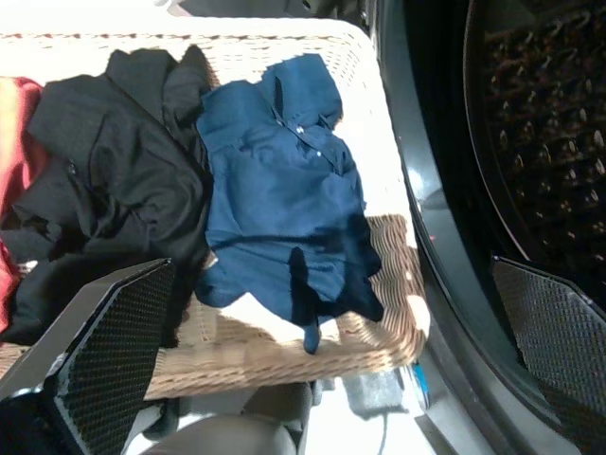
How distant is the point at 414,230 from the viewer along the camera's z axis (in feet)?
0.977

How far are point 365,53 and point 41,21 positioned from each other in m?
0.283

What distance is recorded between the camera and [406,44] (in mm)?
285

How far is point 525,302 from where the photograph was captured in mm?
96

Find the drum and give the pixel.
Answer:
(530, 132)

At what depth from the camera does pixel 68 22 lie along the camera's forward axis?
320 mm

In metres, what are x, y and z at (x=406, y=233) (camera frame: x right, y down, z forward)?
(0.085, 0.005, 0.301)

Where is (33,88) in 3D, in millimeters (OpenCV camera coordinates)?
(-209, -108, 288)

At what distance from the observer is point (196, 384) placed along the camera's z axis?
0.286 meters

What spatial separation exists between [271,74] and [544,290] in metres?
0.315

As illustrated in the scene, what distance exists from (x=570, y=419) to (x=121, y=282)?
0.340 ft

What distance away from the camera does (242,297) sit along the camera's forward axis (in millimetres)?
343

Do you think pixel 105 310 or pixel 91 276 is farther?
pixel 91 276

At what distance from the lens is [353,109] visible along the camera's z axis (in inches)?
13.81

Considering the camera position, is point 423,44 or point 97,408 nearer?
point 97,408

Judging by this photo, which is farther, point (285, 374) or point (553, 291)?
point (285, 374)

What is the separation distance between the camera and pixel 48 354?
0.062 metres

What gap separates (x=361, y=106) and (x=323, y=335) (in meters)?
0.212
